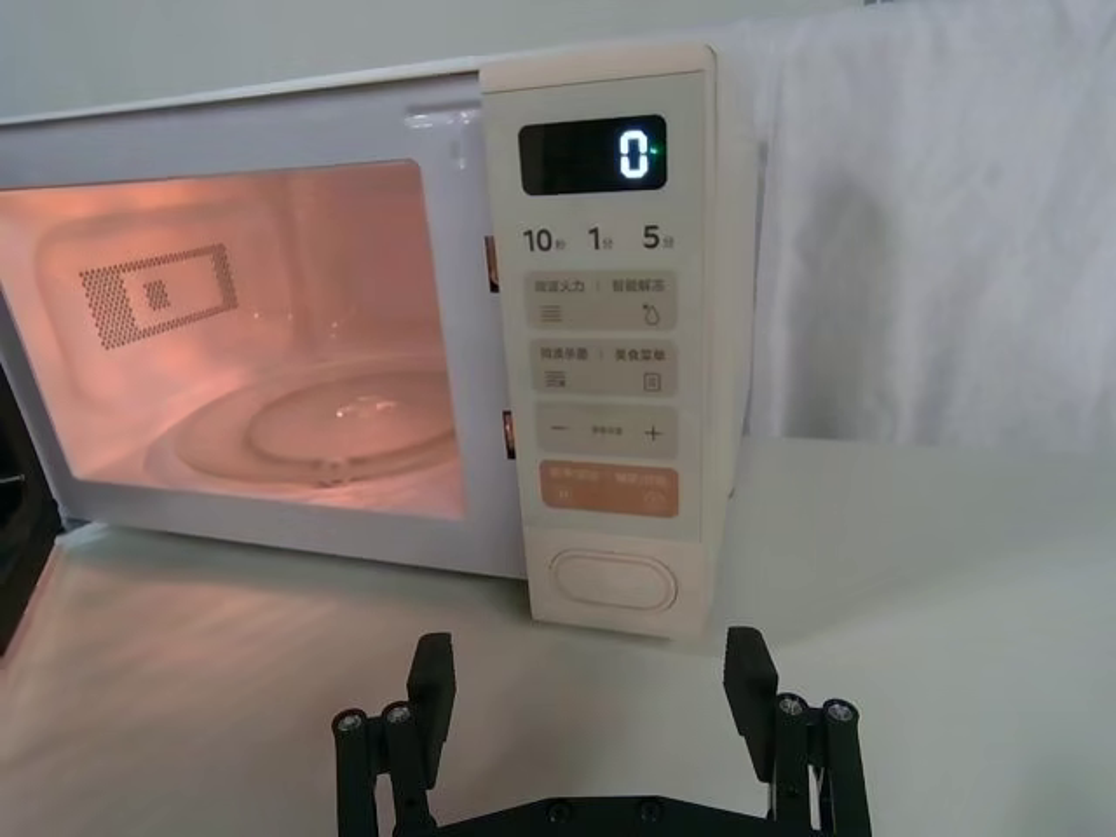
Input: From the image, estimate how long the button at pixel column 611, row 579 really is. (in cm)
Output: 5.5 centimeters
